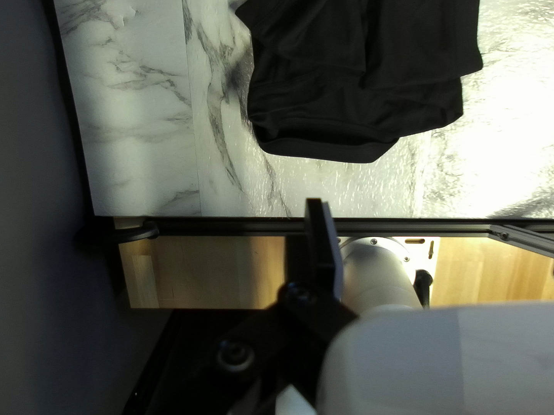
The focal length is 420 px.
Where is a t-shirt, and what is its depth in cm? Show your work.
Position in the image: (364, 61)
Edge pixels: (250, 81), (459, 81)
Span in pixels = 459 - 250 = 209 px
Physical span ≈ 24.8 cm
Distance from the camera = focal length * physical span / span in pixels = 420 * 24.8 / 209 = 49.8 cm
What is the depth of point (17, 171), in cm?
47.5
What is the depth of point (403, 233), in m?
0.586
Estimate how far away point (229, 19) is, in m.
0.496
